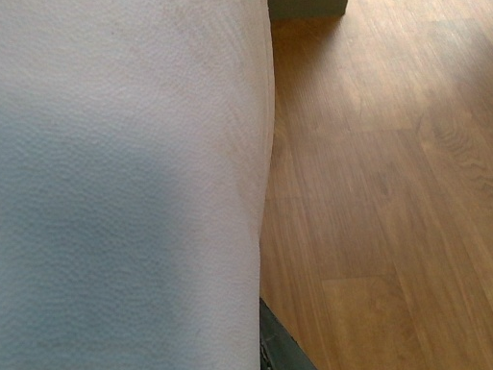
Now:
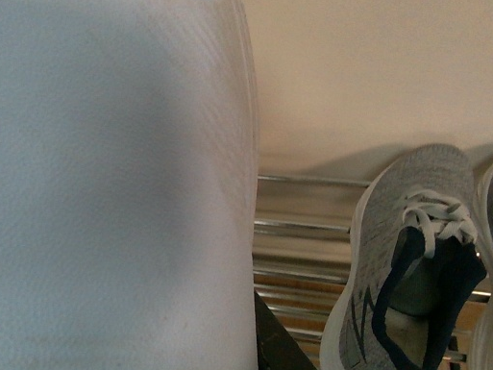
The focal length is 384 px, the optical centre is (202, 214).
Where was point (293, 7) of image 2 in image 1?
out of view
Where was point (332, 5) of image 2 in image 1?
out of view
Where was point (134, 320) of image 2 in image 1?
out of view
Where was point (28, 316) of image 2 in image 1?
out of view
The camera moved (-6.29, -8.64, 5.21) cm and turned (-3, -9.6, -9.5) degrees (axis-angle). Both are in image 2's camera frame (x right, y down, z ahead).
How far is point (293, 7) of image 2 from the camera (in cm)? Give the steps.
Match in image 1: out of view, so can't triangulate
Depth by eye ≈ 29.2 cm
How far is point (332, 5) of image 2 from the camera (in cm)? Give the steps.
Match in image 1: out of view, so can't triangulate
Depth by eye ≈ 28.5 cm
